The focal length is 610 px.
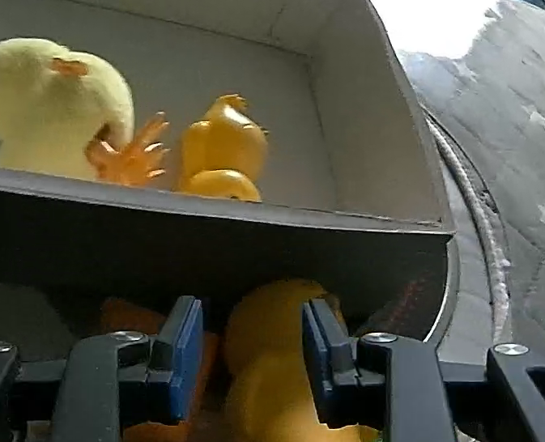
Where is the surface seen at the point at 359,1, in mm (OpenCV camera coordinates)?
(50, -122, 319)

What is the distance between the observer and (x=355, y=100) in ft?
1.02

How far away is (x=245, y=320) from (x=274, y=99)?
16.1cm

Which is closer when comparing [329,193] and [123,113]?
[123,113]

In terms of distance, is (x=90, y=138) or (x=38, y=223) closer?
(x=38, y=223)

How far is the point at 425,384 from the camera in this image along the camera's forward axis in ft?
0.28

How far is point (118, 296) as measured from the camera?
0.23m

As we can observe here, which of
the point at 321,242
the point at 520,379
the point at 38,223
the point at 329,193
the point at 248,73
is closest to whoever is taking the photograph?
the point at 520,379

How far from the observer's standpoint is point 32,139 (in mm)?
211

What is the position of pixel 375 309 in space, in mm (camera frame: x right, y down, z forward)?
(46, 40, 267)

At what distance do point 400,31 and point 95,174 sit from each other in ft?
1.04

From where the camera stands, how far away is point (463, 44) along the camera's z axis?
1.593ft

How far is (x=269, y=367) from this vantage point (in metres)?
0.19

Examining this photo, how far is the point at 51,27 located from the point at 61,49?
0.292 ft

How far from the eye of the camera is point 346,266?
0.23 m

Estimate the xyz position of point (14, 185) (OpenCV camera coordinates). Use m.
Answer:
(-0.076, -0.009, 0.166)

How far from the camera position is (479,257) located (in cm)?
33.4

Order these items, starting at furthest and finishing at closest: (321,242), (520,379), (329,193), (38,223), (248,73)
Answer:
(248,73), (329,193), (321,242), (38,223), (520,379)

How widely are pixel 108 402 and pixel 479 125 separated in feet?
1.27

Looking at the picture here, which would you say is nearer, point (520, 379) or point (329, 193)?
point (520, 379)

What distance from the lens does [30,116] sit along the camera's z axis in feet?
0.69

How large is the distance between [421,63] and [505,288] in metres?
0.19

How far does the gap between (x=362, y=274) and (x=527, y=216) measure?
0.19 meters
